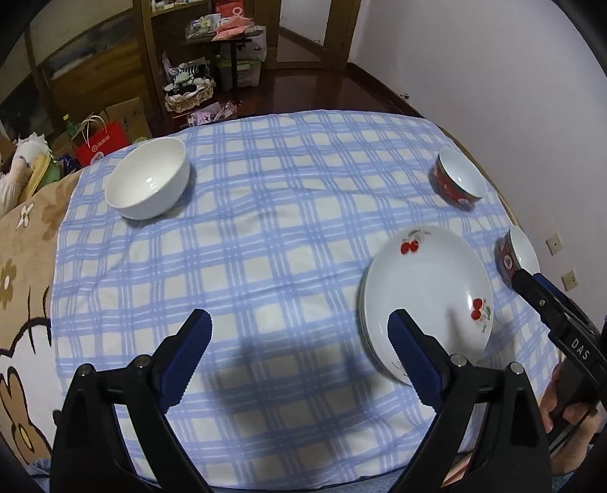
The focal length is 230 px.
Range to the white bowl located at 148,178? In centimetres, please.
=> ~29.7 cm
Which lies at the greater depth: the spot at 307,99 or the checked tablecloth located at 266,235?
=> the spot at 307,99
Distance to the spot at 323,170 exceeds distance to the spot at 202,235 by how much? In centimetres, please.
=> ~7.5 cm
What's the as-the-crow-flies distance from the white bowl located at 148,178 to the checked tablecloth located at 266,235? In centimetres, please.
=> ~21.8 cm
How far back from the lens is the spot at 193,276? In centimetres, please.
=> ~24.5 cm
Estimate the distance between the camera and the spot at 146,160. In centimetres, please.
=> ~28.5 cm
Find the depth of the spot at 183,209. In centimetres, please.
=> ~28.5 cm
